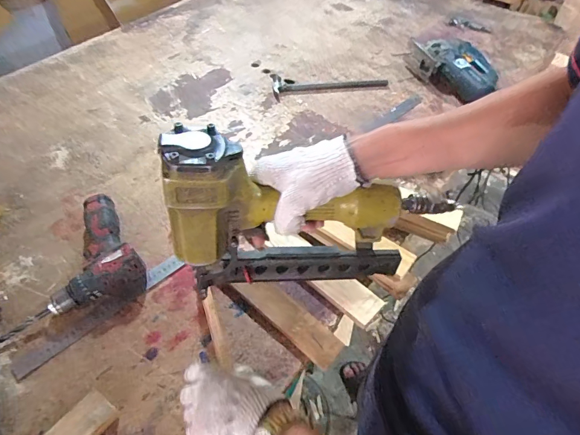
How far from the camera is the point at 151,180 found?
0.81 metres

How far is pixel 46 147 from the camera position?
2.835 feet

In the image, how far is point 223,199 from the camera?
378 mm

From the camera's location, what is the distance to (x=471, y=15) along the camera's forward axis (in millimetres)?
1188

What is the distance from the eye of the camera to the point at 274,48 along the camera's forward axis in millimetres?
1117

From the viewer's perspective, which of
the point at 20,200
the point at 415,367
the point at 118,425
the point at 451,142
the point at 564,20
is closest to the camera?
the point at 415,367

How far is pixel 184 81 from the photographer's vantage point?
1017 mm

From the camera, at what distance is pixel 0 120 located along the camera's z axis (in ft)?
3.08

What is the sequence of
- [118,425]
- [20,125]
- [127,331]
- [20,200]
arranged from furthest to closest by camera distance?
[20,125], [20,200], [127,331], [118,425]

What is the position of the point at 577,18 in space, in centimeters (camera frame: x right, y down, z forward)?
(139.4, -96.7, 191.5)

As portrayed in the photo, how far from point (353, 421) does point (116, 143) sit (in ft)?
3.32

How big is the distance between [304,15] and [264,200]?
1027mm

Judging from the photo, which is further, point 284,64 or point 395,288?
point 284,64

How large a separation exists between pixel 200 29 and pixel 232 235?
3.196ft

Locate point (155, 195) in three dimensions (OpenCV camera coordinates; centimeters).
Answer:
(-27.1, -4.5, 79.0)

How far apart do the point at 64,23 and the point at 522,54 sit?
1668 millimetres

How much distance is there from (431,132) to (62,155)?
2.567 ft

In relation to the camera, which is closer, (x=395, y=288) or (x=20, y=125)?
(x=395, y=288)

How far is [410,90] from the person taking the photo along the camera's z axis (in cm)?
98.0

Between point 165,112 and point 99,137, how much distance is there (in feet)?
0.52

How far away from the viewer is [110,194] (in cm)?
77.6

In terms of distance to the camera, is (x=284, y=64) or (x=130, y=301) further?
(x=284, y=64)

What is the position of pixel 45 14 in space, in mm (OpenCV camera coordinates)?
(-951, -789, 1542)
